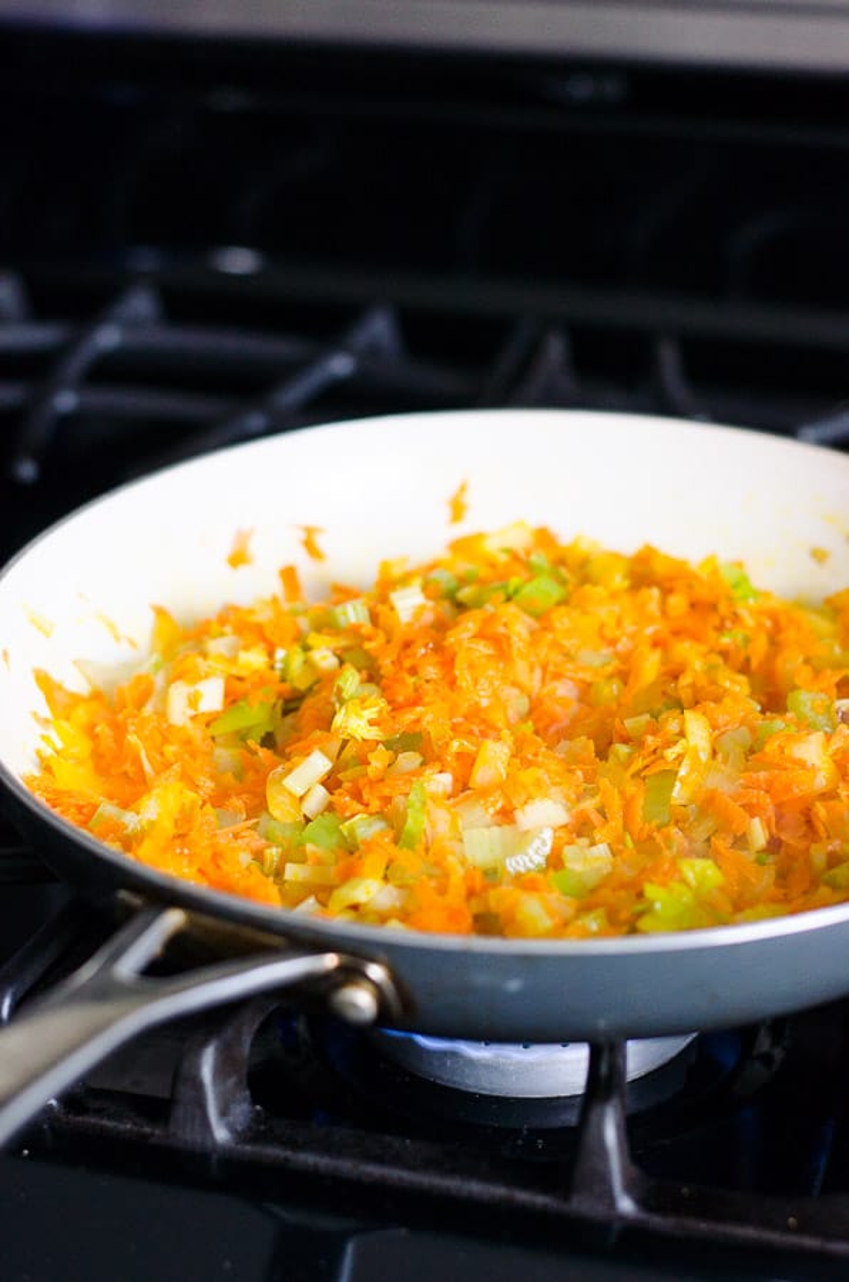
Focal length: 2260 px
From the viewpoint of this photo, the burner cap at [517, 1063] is 65.2 centimeters away.
